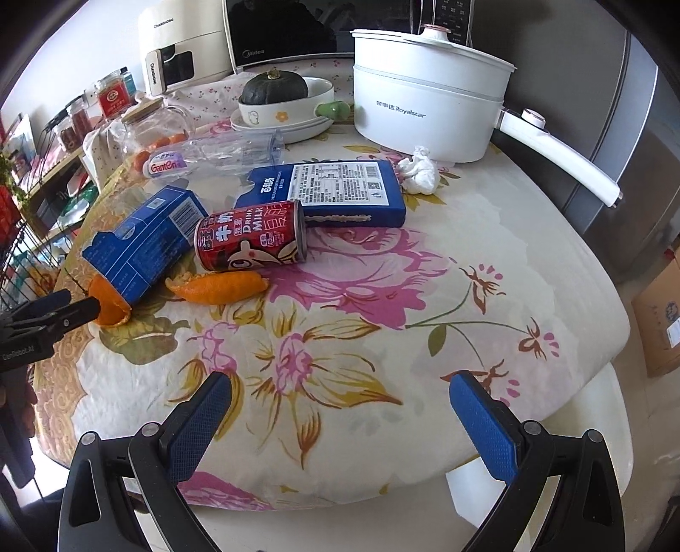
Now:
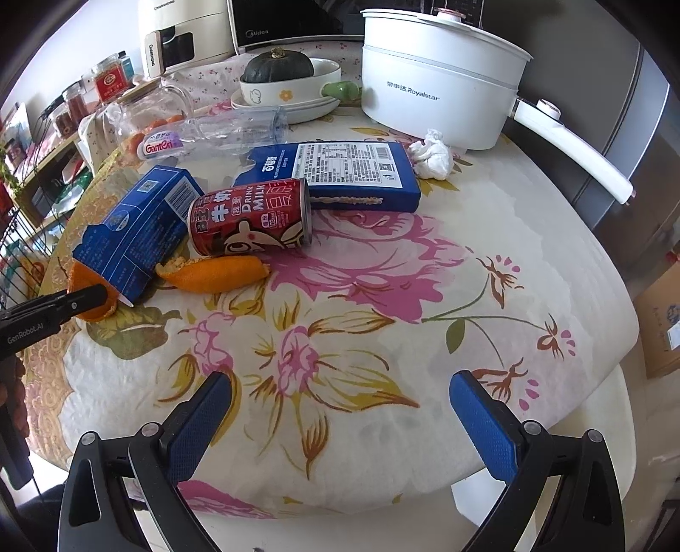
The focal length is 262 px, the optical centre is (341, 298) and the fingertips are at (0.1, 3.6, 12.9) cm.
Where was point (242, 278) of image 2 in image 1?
[244, 291]
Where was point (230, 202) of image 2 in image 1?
[232, 224]
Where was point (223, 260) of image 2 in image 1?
[226, 275]
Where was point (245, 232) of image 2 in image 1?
[246, 250]
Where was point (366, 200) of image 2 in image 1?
[356, 217]
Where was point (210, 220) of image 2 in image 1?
[215, 239]
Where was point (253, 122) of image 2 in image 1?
[252, 144]
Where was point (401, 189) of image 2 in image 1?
[388, 206]
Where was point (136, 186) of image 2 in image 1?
[143, 205]
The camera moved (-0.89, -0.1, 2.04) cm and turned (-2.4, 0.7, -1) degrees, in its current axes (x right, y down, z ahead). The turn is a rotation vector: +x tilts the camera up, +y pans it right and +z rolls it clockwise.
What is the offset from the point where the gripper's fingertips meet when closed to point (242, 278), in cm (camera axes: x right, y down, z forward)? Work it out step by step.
Match in image 1: (244, 291)
Lens distortion: small
With the camera's turn undone = (244, 291) rotated by (2.4, -0.7, 1) degrees = (240, 278)
Disparity in x = 240 - 242 = -2 px, too small to triangulate
Depth ~ 16.8 cm
Right of the camera ~ -6.7 cm
Down from the camera ~ -1.4 cm
Offset = (right, down, depth) - fingertips = (-6.7, -1.4, 16.8) - (0.1, 3.6, 12.9) = (-6.8, -5.0, 3.9) cm
Between the fingers? no
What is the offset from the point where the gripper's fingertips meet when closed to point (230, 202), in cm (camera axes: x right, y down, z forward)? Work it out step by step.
Match in image 1: (232, 224)
Lens distortion: too large to triangulate
Depth ~ 15.5 cm
Right of the camera ~ -7.5 cm
Down from the camera ~ -6.4 cm
Offset = (right, down, depth) - fingertips = (-7.5, -6.4, 15.5) - (0.1, 3.6, 12.9) = (-7.6, -10.0, 2.6) cm
Between the fingers? no
